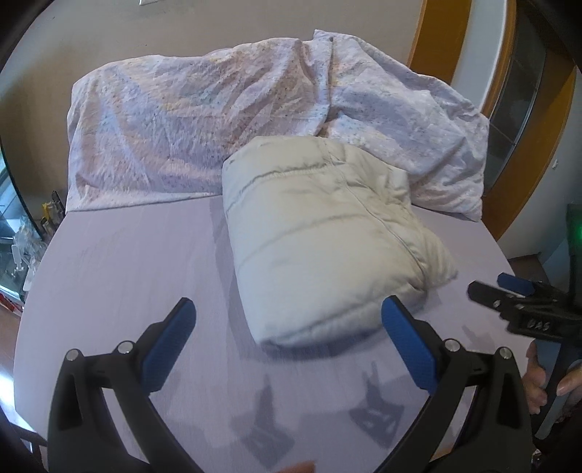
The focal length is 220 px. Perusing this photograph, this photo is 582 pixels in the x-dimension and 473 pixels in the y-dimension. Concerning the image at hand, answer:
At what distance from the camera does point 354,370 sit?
24.5 cm

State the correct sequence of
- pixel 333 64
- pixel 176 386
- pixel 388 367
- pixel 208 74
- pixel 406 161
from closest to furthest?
pixel 176 386 < pixel 388 367 < pixel 208 74 < pixel 333 64 < pixel 406 161

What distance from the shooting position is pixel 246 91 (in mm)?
340

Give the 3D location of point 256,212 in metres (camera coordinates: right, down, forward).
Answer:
(-0.039, -0.032, 0.254)

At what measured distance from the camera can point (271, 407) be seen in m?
0.202

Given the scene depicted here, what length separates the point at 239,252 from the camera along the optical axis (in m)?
0.251

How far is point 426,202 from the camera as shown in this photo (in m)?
0.514

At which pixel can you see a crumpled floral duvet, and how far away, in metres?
(204,120), 0.338 metres

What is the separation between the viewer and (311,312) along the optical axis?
7.69 inches

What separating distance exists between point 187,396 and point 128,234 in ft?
0.944

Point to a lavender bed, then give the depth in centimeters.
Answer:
(120, 262), 28.5 centimeters

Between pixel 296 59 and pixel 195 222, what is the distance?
37.1 cm

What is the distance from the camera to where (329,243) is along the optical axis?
0.219 metres

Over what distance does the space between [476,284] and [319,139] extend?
0.969ft

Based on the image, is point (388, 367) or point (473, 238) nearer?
point (388, 367)

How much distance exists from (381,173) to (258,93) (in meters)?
0.261

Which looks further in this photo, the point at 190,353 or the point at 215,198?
the point at 215,198

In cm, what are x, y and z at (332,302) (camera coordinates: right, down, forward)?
(3.8, 5.6, 19.6)

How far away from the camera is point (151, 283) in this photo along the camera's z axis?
277 millimetres
